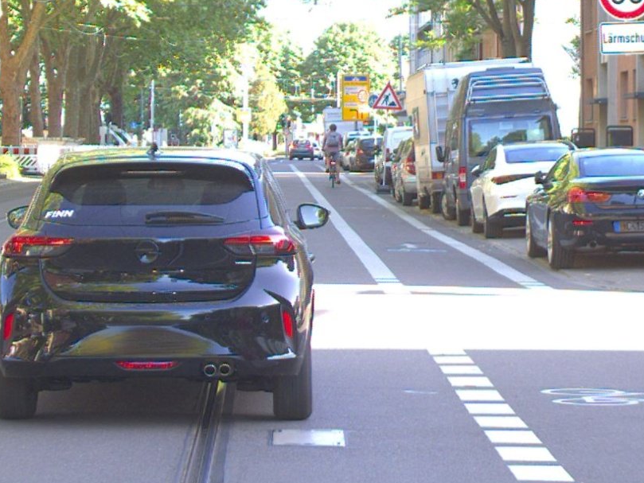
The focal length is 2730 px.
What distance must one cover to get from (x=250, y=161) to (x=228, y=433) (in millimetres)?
1435

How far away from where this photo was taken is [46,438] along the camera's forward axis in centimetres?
1381

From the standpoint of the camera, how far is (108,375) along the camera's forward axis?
13.6 m

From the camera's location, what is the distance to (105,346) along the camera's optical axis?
13.5 meters

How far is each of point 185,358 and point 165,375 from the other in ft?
0.45

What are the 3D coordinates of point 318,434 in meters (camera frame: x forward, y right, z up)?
(14.13, -0.02, -0.99)

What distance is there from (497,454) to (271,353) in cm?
124

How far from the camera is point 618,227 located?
3017 cm

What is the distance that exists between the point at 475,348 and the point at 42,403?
6157mm

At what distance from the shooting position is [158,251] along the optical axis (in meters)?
13.6

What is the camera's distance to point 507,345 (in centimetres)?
1997

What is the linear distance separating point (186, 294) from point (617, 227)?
1711cm

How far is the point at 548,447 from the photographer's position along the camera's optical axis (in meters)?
13.8

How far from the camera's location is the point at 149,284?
1360 centimetres

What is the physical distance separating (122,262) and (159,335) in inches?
18.0

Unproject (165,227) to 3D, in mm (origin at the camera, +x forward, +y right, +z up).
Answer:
(13688, -781, 66)

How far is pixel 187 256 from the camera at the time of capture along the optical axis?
13.6m

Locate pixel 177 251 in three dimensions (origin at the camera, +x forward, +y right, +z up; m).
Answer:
(13.63, -0.72, -0.05)
